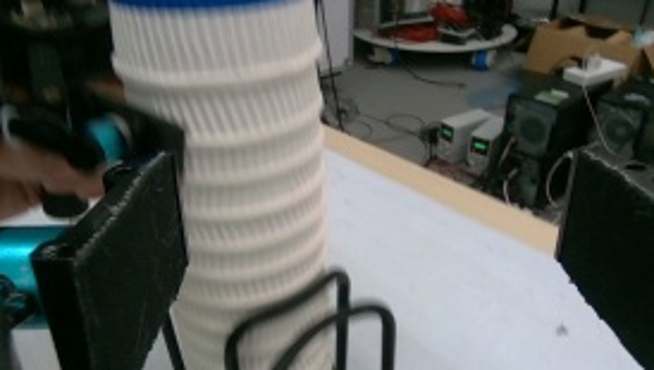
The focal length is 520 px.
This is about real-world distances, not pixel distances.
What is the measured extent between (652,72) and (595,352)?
236.1 cm

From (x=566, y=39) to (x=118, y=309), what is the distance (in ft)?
9.01

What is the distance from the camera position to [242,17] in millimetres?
165

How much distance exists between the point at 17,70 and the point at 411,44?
286.3 centimetres

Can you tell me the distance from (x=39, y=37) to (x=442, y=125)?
1812mm

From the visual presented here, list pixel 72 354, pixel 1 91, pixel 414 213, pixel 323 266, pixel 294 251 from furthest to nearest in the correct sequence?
1. pixel 414 213
2. pixel 323 266
3. pixel 294 251
4. pixel 1 91
5. pixel 72 354

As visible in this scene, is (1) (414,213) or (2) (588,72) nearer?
(1) (414,213)

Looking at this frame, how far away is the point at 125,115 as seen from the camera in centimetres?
17.6

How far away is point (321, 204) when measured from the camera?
0.738ft

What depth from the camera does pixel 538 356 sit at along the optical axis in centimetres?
35.0

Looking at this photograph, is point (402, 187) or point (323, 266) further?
point (402, 187)

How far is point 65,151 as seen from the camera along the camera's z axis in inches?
6.79

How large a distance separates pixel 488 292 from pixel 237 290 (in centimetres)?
26.0

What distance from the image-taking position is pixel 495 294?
0.40 m

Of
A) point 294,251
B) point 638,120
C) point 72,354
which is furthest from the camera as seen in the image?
point 638,120

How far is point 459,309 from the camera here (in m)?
0.39

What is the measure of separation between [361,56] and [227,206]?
3062 mm

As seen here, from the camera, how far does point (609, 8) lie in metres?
3.06

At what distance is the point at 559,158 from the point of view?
5.347 ft

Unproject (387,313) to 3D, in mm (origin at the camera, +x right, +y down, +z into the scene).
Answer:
(26, 55, 219)

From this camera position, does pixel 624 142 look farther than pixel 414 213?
Yes

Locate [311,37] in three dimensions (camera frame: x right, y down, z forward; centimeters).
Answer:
(-0.6, -5.3, 18.9)

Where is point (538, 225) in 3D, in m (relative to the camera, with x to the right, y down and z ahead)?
(0.209, 0.041, 0.510)
